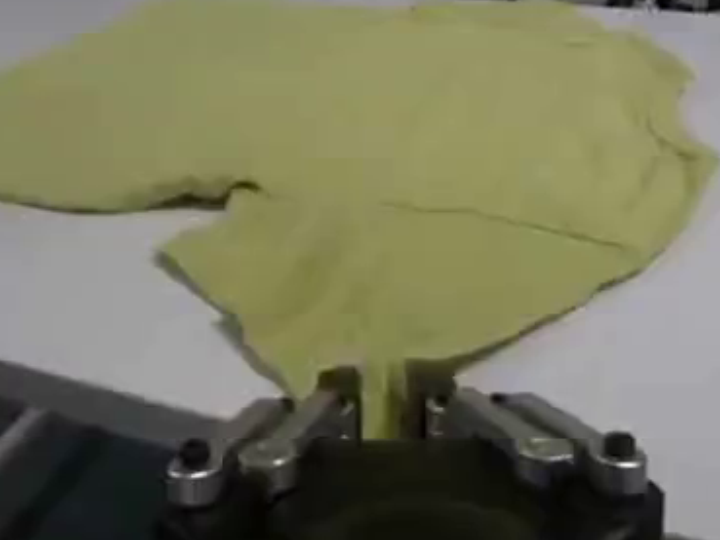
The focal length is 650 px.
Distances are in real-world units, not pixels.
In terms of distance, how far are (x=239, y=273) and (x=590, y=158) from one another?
20.9cm

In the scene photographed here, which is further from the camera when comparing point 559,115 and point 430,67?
point 430,67

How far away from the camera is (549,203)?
1.063ft

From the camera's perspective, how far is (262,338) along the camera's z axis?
25.2 cm

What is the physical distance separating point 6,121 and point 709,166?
0.446 m

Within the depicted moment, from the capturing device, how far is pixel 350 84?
1.542 feet

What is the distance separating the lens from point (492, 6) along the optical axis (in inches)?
24.83

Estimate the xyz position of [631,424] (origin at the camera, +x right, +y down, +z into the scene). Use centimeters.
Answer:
(9.2, 5.2, 21.8)

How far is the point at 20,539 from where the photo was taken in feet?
3.249

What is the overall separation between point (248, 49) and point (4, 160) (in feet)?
0.770

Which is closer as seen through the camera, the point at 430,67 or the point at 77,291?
the point at 77,291

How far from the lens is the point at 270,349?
247 millimetres

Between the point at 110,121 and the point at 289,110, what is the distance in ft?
0.396

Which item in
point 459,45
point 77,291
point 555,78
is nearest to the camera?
point 77,291

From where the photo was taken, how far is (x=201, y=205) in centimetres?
34.6

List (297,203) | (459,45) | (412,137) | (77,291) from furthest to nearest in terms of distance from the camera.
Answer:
(459,45), (412,137), (297,203), (77,291)

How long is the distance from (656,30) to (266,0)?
0.385m

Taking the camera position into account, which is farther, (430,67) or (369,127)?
(430,67)

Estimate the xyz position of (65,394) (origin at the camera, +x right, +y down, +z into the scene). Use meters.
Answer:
(-0.113, 0.048, 0.251)

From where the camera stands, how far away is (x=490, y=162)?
0.361 meters

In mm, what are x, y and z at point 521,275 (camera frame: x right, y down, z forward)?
(70, 2, 278)

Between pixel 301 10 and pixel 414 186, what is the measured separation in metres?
0.374

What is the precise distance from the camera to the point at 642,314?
262 mm
